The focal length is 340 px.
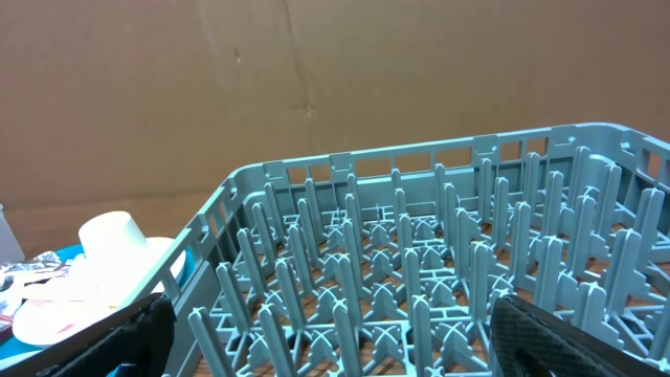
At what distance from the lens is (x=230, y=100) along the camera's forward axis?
1.971 feet

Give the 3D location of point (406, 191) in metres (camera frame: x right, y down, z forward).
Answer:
(0.101, 0.005, 0.461)

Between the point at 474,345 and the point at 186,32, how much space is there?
59.5 centimetres

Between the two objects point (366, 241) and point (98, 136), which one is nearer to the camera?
point (366, 241)

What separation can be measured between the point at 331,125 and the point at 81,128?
0.504 metres

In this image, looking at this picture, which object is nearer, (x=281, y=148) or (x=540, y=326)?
(x=540, y=326)

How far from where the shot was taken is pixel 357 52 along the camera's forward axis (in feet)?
1.764

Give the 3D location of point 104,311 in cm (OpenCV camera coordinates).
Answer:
(-25.0, 13.6, 36.8)

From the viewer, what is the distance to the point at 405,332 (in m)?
0.287

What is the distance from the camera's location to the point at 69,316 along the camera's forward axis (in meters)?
0.366

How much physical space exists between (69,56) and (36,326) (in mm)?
481

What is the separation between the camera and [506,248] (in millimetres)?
385

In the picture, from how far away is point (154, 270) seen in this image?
0.286 m

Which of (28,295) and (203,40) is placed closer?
(28,295)

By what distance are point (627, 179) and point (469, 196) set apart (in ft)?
0.545

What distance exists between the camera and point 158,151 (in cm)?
67.0

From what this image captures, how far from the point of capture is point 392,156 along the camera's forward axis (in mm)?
443
